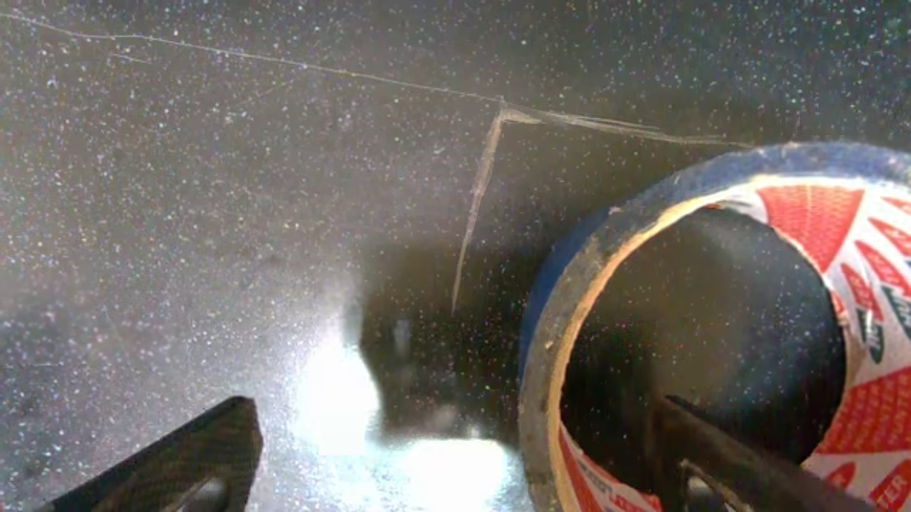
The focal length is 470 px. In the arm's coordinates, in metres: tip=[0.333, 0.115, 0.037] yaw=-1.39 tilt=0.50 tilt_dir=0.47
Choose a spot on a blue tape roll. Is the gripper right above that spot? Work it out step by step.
Blue tape roll: pixel (570, 305)
Going straight down, the gripper lands at: (471, 366)
Offset right in the image ≈ 0.021 m
Offset up in the image ≈ 0.026 m
Image right, in the arm's axes = (cos(yaw), sin(yaw)) = (cos(-1.39), sin(-1.39)) = (0.180, -0.984)
Image up, in the arm's axes = (-sin(yaw), cos(yaw)) = (0.984, 0.180)
Move = offset right · image right + offset up · image up = 0.021 · (0.180, -0.984) + 0.026 · (0.984, 0.180) = (0.029, -0.016) m
Target = tip + move = (0.333, 0.115) + (0.029, -0.016) = (0.362, 0.099) m
Length of the move = √(0.029² + (-0.016)²) = 0.033 m
Lined up (within 0.02 m)? 0.033 ≥ 0.02, so no
